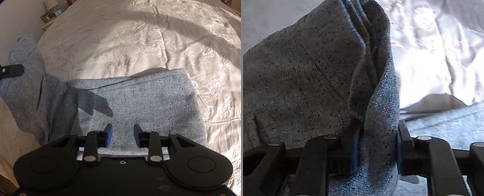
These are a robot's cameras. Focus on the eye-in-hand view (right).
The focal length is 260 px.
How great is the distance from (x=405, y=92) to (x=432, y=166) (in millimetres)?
305

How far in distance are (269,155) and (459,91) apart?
388 millimetres

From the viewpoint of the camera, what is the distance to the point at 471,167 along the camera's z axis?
0.296 feet

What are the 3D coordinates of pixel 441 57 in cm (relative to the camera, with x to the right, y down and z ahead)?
(14.0, -7.2, 43.7)

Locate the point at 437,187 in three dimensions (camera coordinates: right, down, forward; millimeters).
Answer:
(21, 26, 68)

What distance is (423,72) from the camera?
1.346 ft

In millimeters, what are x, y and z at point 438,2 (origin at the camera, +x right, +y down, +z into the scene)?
(161, -203, 503)

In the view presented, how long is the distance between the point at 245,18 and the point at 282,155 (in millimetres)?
336

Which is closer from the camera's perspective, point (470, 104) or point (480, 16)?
point (470, 104)

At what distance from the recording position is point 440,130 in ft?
1.192

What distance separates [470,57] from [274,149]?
17.63 inches

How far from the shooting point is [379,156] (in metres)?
0.139

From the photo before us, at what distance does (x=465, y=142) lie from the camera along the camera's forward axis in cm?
36.8

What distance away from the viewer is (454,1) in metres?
0.523

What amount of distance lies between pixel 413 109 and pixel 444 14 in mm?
239

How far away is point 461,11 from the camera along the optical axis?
0.515 metres

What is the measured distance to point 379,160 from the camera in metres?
0.139

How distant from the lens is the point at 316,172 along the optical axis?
79 millimetres
